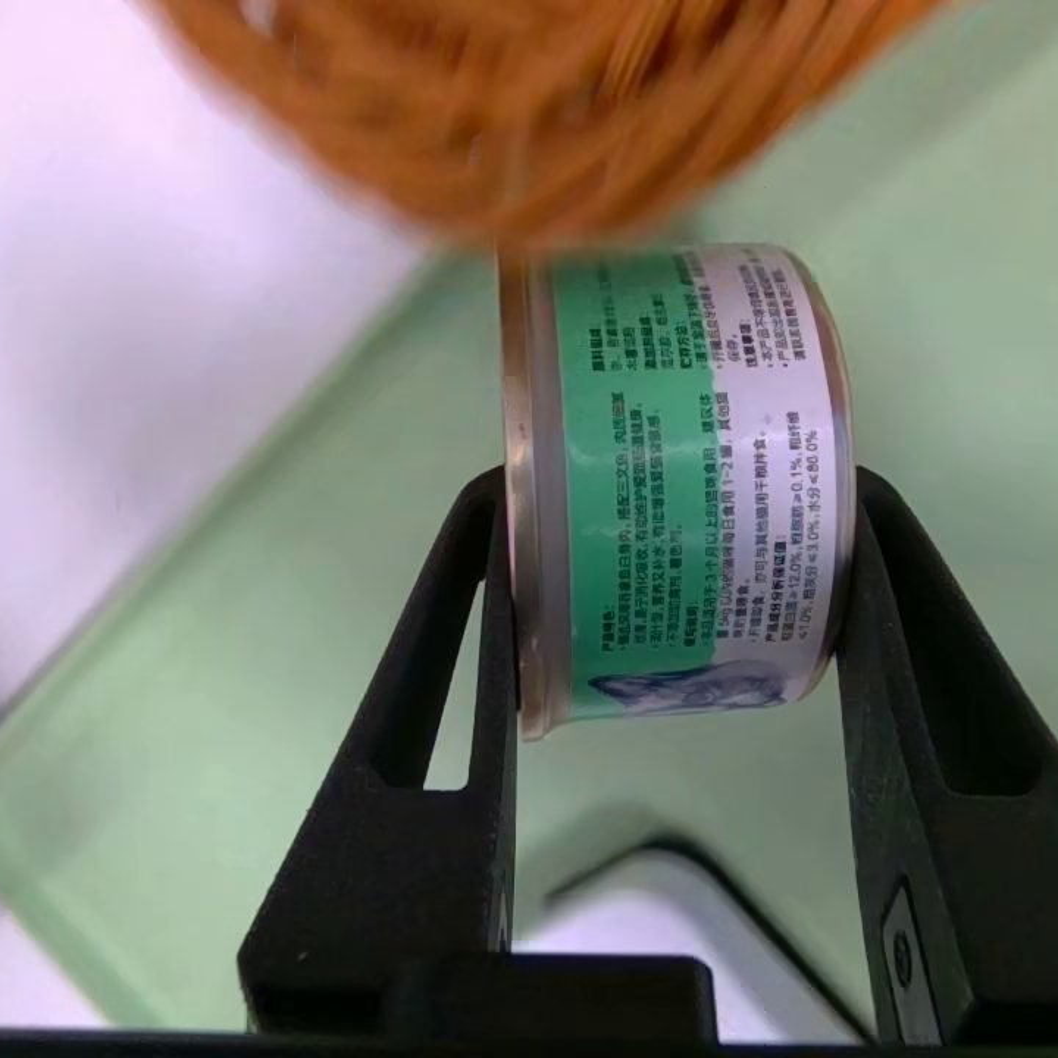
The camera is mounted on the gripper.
At full length, the small tin can measures close to 54 mm.
To grasp the small tin can, the gripper must open about 36 mm.
